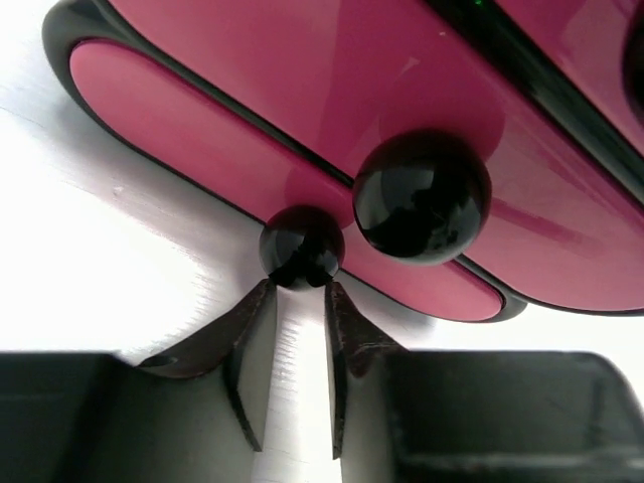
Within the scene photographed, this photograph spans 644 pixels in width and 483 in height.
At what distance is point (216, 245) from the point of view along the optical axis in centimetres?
16.3

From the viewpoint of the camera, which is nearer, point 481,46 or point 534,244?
point 481,46

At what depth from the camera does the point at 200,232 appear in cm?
16.1

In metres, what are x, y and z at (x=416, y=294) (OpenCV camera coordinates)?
(0.043, 0.021, 0.167)

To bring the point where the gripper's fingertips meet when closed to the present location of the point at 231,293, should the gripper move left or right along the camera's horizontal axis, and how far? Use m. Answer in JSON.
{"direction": "left", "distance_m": 0.028}

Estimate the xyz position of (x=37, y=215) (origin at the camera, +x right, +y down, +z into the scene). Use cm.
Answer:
(-9.6, -1.0, 13.5)

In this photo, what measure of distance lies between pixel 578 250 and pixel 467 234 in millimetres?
37

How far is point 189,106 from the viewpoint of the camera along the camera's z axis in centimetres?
10.7

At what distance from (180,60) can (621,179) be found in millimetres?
97

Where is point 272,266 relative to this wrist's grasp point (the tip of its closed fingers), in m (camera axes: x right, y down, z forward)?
(-0.009, -0.010, -0.019)

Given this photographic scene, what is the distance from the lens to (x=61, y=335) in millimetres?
131

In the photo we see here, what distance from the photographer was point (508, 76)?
0.220 ft

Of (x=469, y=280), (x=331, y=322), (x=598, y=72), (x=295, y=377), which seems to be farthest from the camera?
(x=295, y=377)

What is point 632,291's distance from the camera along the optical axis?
0.104m

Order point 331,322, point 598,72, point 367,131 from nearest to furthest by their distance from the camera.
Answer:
1. point 598,72
2. point 367,131
3. point 331,322

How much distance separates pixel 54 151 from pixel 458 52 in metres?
0.141

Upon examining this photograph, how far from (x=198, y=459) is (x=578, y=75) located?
88mm

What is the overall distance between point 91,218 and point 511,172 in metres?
0.137

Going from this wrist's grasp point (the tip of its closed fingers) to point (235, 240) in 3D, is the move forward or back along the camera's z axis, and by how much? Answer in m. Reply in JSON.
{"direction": "forward", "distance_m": 0.019}

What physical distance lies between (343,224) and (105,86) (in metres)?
0.083

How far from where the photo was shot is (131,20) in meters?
0.087

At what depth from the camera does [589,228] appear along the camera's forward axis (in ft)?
0.295

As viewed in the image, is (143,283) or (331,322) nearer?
(331,322)

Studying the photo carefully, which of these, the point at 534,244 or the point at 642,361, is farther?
the point at 642,361

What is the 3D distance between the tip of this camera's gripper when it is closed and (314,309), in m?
0.032

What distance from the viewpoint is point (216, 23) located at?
0.258ft

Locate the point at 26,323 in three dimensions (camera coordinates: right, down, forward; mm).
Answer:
(-94, 25, 127)
